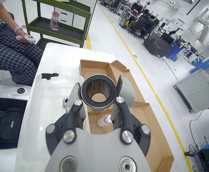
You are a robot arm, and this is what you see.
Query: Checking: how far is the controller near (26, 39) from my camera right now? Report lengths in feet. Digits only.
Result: 1.7
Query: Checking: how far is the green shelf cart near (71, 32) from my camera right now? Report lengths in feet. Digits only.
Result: 3.6
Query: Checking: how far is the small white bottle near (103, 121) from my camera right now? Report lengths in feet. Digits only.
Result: 1.0
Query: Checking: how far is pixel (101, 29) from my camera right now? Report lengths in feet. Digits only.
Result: 8.5
